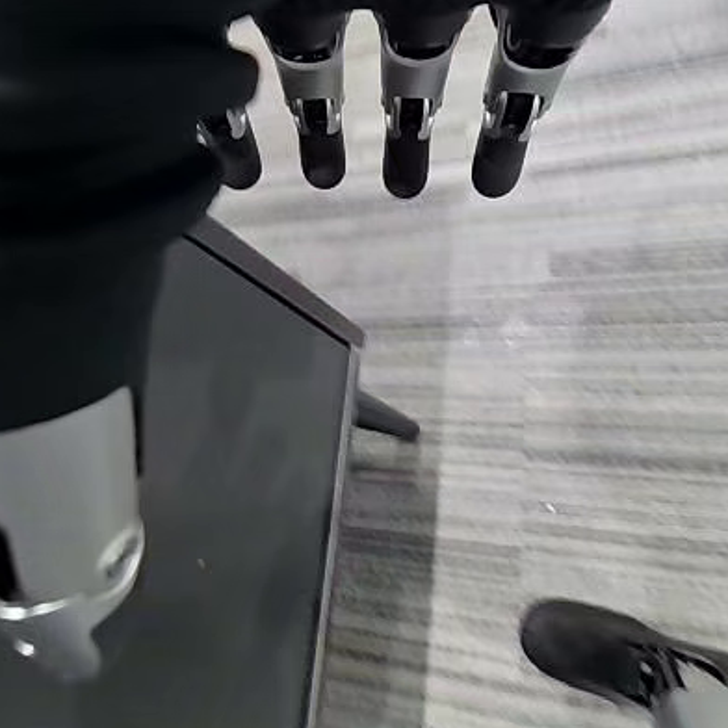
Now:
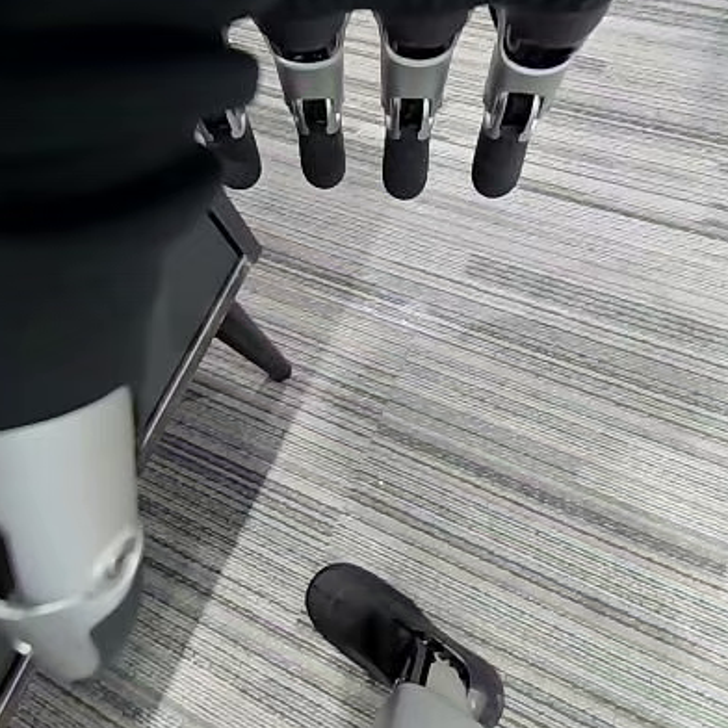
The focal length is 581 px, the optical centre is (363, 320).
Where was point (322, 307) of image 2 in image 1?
[423, 355]
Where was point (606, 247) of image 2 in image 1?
[684, 196]
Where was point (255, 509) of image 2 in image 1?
[437, 572]
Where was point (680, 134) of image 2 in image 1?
[711, 58]
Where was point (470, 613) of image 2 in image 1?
[695, 610]
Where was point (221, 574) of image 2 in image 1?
[430, 646]
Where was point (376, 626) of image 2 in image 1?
[604, 652]
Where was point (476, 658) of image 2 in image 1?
[720, 654]
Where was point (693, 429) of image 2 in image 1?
out of view
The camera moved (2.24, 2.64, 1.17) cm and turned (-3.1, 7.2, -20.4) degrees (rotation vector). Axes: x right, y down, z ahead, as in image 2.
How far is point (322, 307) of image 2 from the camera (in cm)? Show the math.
Match in image 1: (423, 355)
Lens distortion: small
Without the rotation = (423, 355) rotated by (3.1, -7.2, 20.4) degrees = (341, 330)
Disparity in y = 330 − 307 = 23 px
Pixels from centre = 330 − 320 = 10 px
Depth = (focal length × move down − pixels from centre × move ahead) / disparity = (581 × 2.64 − 10 × 1.17) / 23 = (1533.84 − 11.7) / 23 = 1522.14 / 23 = 66.2 cm
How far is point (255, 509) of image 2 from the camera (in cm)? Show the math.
Match in image 1: (437, 572)
Lens distortion: small
Without the rotation = (437, 572) rotated by (3.1, -7.2, 20.4) degrees = (279, 533)
Disparity in x = 279 − 255 = 24 px
Pixels from centre = 279 − 363 = -84 px
Depth = (focal length × move right − pixels from centre × move ahead) / disparity = (581 × 2.24 − (-84) × 1.17) / 24 = (1301.44 − (-98.28)) / 24 = 1399.72 / 24 = 58.3 cm
